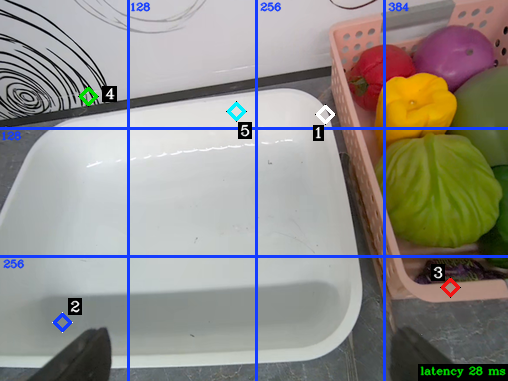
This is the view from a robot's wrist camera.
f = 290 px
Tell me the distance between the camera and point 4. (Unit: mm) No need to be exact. 493 millimetres.
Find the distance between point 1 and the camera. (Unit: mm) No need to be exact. 297 millimetres.
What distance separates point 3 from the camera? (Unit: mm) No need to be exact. 203 millimetres.
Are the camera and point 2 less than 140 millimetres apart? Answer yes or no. No.
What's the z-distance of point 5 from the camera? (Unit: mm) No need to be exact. 342 millimetres.
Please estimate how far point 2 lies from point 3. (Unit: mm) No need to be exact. 366 millimetres.
